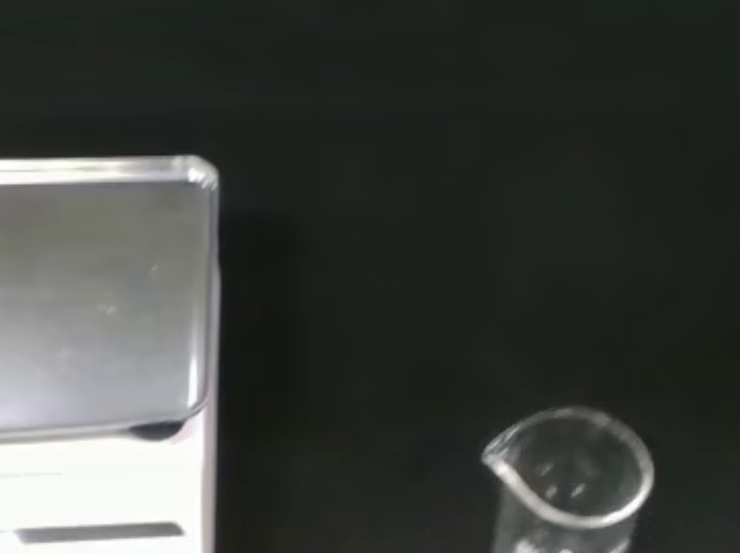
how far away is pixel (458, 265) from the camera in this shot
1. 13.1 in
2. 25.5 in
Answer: 2
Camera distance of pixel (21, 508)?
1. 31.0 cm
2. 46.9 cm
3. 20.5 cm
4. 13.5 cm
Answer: 2
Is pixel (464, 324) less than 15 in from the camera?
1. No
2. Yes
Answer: 1
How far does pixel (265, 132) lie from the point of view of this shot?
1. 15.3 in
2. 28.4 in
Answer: 2
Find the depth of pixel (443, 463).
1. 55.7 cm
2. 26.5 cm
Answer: 1
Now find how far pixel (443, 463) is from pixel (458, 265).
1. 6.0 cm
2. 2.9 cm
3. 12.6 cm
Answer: 3
